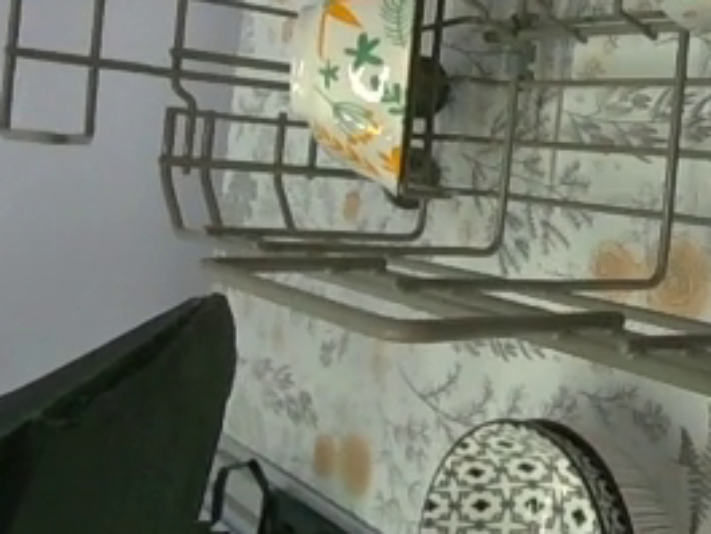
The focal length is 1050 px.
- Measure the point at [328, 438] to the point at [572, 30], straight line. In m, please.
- Straight line: 0.35 metres.
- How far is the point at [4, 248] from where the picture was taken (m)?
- I'd say 0.86 metres.
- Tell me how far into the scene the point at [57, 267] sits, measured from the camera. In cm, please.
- 89 centimetres or so.
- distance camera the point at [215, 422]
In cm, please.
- It's about 13 centimetres away.
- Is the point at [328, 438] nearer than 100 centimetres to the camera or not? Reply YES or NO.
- YES
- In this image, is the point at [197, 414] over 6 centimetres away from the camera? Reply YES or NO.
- YES
